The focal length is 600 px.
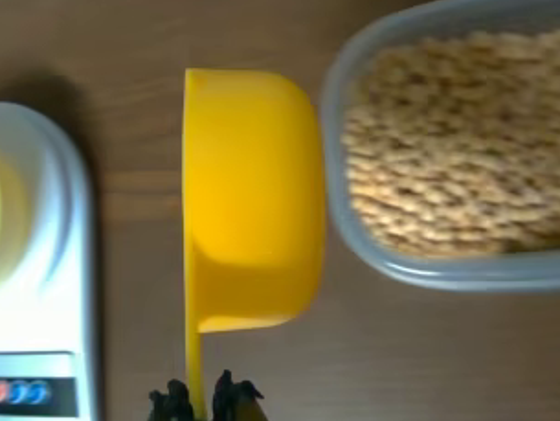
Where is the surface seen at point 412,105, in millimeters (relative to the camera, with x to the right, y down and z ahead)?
(55, -44, 267)

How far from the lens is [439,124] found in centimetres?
26.7

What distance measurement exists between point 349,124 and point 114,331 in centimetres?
18.9

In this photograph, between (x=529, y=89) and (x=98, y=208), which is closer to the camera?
(x=529, y=89)

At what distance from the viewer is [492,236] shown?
25.8cm

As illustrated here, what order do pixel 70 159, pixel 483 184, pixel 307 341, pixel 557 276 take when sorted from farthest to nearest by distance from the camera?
1. pixel 70 159
2. pixel 307 341
3. pixel 483 184
4. pixel 557 276

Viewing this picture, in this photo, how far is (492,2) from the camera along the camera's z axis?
0.261m

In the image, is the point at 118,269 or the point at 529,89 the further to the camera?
the point at 118,269

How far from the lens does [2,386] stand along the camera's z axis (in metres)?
0.338

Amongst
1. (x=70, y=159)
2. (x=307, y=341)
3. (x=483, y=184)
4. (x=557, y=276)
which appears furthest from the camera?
(x=70, y=159)

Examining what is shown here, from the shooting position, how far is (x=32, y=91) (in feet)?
1.280

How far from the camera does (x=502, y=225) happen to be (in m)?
0.260

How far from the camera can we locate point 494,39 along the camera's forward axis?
0.273 m

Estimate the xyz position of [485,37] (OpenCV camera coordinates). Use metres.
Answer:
(0.086, -0.074, 0.272)

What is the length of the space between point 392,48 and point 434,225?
0.079 meters

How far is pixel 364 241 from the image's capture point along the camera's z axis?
0.831 feet

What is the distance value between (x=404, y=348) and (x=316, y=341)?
0.044 m

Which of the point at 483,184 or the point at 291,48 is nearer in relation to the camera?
the point at 483,184

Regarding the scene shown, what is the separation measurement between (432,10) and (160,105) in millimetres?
173

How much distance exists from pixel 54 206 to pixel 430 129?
0.206 m

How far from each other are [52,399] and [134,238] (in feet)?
0.351

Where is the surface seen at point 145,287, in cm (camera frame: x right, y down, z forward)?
(-8.1, 4.6, 34.9)

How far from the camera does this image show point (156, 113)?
0.366m
